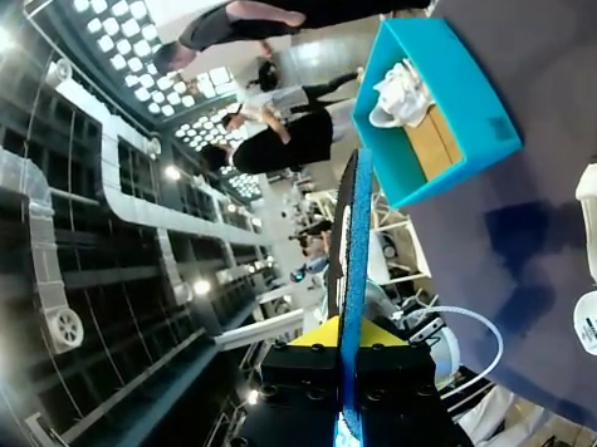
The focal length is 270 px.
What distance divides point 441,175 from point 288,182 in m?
7.061

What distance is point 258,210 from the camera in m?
7.567

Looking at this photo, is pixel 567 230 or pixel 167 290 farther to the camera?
pixel 167 290

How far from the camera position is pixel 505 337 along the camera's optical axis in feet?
1.561

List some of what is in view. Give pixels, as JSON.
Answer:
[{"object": "insole", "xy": [353, 276]}]

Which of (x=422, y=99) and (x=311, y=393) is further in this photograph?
(x=422, y=99)

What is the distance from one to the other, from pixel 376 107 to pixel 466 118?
1.054 ft

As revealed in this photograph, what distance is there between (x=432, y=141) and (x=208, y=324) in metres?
6.887

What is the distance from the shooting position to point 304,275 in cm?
362.4

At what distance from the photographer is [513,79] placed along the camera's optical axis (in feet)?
0.876

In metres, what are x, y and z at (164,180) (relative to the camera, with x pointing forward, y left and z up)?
(6.253, 3.572, 1.091)

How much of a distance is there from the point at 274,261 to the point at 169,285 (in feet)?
10.319

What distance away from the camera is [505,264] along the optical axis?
1.432 feet

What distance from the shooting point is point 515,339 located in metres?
0.433

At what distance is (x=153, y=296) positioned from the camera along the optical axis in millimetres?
4994

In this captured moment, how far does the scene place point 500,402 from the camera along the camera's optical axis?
0.779m

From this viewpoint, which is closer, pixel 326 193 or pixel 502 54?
pixel 502 54

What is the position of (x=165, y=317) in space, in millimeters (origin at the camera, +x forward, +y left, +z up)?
(5088, 3033, -2016)
